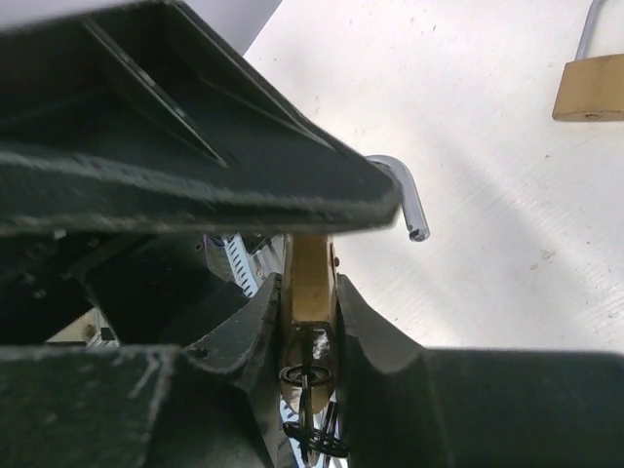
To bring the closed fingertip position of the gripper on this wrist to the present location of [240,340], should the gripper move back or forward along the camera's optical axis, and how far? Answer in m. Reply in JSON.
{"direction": "back", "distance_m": 0.067}

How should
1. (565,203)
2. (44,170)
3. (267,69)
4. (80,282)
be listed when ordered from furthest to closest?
1. (267,69)
2. (565,203)
3. (80,282)
4. (44,170)

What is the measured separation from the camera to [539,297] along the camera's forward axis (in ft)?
0.963

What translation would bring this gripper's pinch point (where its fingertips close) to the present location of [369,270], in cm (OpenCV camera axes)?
(6.0, 1.8, 25.1)

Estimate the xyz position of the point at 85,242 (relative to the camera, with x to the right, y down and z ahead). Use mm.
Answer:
(-81, 2, 134)

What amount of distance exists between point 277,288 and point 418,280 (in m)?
0.264

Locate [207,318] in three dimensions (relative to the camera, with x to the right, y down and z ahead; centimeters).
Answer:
(-4.6, 3.6, 16.5)

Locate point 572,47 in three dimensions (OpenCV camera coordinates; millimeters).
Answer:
(215, -157, 311)

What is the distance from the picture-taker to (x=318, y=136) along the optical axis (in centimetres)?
8.9

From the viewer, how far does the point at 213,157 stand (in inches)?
3.18

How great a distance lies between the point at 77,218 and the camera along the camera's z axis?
2.84 inches

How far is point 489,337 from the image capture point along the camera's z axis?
311 millimetres

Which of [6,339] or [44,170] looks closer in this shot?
[44,170]

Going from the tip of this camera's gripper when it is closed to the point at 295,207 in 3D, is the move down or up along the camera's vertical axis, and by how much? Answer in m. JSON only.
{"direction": "up", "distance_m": 0.024}

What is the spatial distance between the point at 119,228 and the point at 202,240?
95 mm

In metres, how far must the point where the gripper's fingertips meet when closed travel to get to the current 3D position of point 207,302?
0.052

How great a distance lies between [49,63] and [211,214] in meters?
0.051

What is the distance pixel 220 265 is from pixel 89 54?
51.1cm

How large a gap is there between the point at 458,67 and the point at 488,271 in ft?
0.675

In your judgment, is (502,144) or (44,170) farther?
(502,144)

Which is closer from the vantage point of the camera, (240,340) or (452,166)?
(240,340)

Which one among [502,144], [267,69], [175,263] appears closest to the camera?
[175,263]

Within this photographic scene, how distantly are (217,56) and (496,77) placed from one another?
1.101 ft

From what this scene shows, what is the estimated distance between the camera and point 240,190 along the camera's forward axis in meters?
0.075

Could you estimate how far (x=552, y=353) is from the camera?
35 mm

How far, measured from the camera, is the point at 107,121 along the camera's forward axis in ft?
0.281

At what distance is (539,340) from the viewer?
0.288 m
